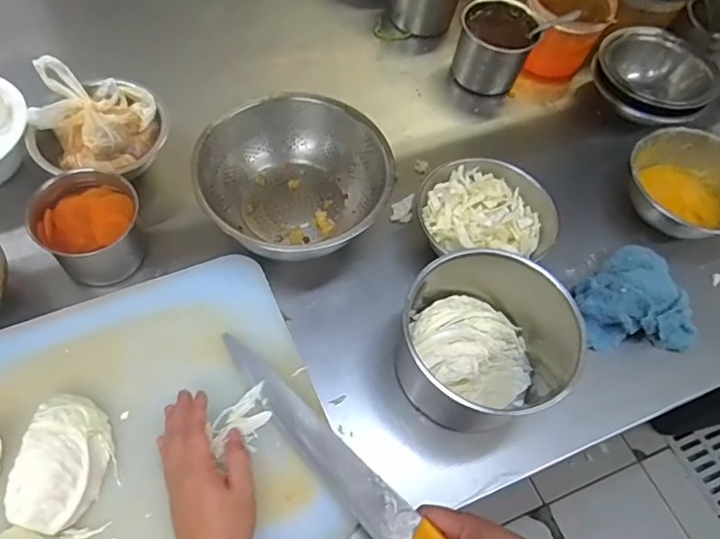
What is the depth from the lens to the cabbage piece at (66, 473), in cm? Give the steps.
Edge pixels: (59, 395), (59, 533)
Physical span parallel to the image plane: about 13.0 cm
Apparent span = 533 - 395 = 138 px
Focal length: about 520 px
Distance from the camera = focal length * physical span / apparent span = 520 * 13.0 / 138 = 49.0 cm
